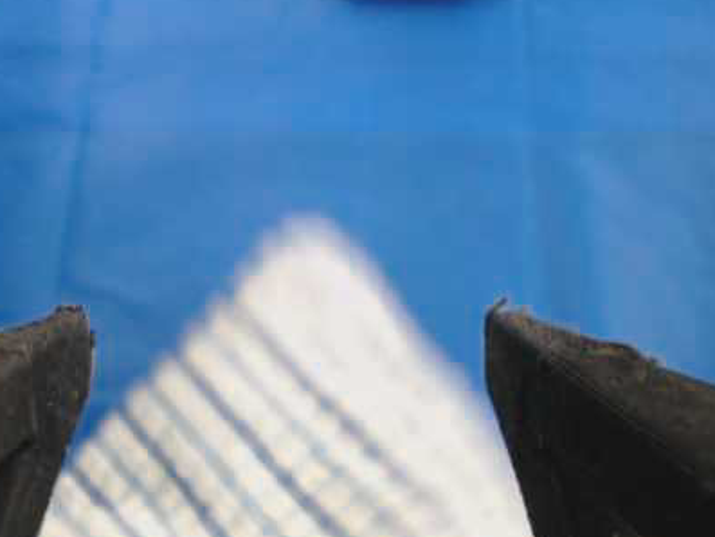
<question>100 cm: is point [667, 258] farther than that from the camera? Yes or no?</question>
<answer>No.</answer>
